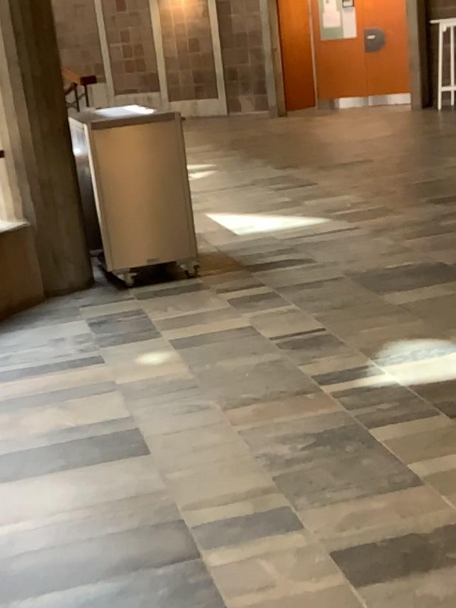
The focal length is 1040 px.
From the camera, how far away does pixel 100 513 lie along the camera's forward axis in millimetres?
3375

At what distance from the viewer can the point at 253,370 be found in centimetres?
459

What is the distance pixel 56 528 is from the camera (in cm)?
330

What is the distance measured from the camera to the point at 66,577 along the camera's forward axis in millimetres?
2989

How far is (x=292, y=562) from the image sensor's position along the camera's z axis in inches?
116

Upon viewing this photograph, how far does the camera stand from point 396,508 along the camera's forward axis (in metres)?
3.19
